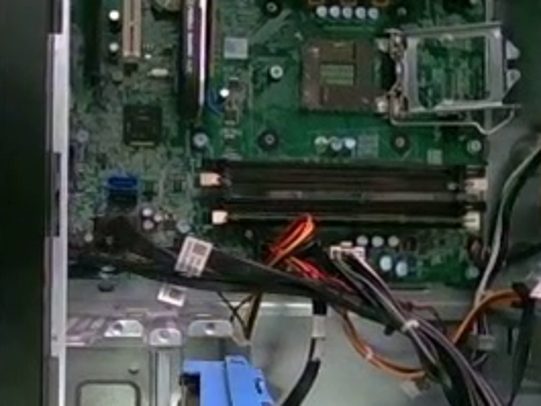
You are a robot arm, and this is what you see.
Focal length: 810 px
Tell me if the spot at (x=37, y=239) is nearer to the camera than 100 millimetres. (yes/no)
no
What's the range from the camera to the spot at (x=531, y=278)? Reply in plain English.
It's about 489 millimetres away.
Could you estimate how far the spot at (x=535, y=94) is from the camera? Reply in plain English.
Estimated at 441 millimetres.
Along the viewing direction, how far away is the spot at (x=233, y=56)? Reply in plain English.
Estimated at 460 millimetres.
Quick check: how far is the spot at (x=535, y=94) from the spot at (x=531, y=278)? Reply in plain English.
Around 112 millimetres.
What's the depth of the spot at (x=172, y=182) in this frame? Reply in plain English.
The camera is 452 millimetres from the spot at (x=172, y=182).
